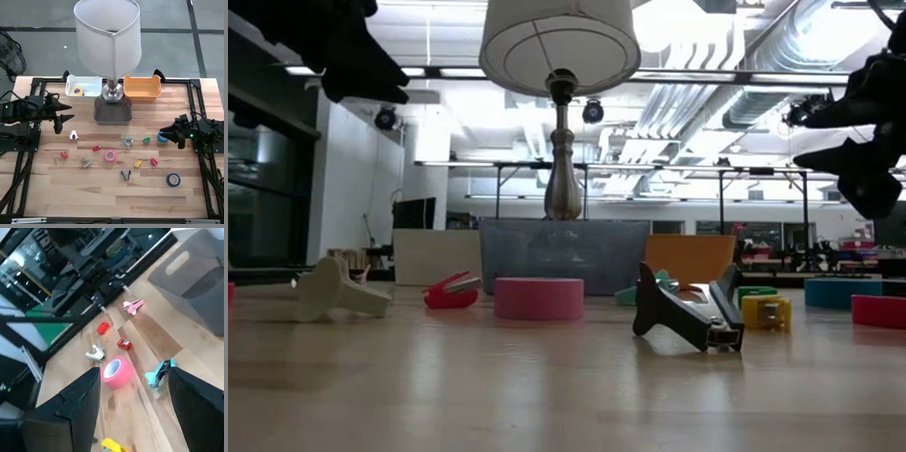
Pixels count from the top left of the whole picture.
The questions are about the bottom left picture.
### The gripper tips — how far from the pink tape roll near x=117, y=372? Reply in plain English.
Straight-line range from the fingertips to the pink tape roll near x=117, y=372: 25.2 cm.

